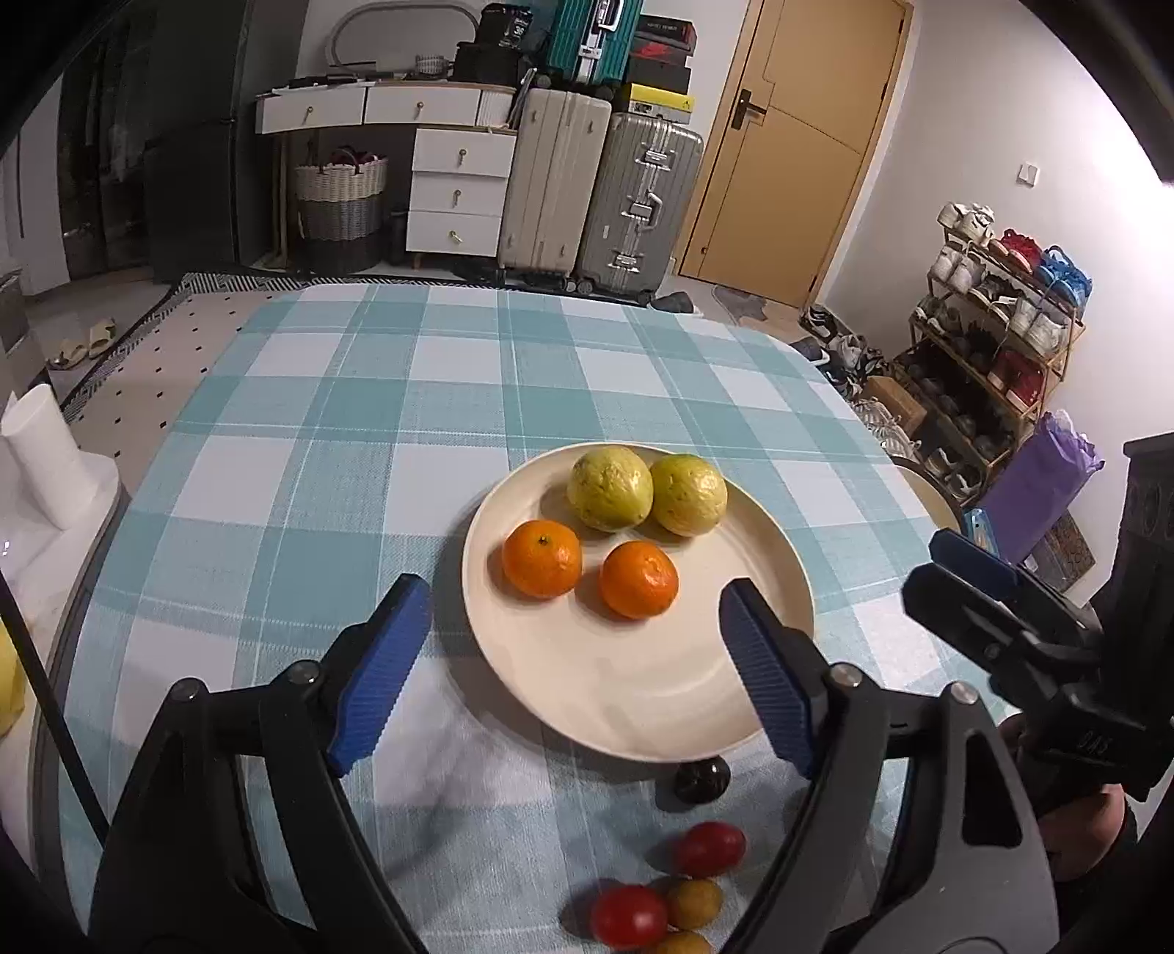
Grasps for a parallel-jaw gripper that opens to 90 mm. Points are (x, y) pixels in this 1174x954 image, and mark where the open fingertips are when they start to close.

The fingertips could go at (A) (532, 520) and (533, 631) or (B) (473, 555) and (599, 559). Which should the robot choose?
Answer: A

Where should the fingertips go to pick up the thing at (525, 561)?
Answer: [[544, 641], [547, 515]]

